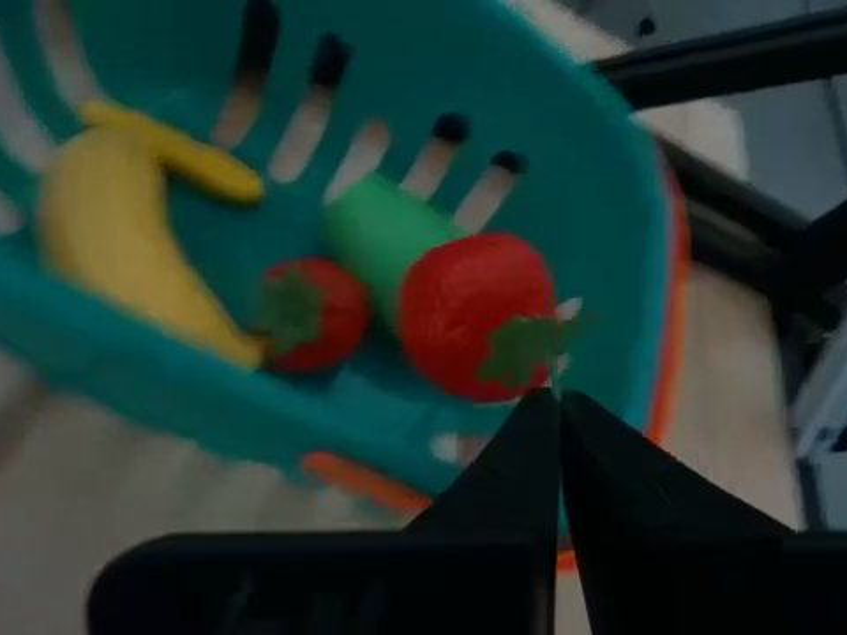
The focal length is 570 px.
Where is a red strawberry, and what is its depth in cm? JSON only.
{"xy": [314, 307], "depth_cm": 18.3}
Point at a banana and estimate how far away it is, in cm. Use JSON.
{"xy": [106, 239], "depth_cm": 17.2}
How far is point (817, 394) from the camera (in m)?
0.32
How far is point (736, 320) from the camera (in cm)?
35.6
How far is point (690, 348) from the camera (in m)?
0.32
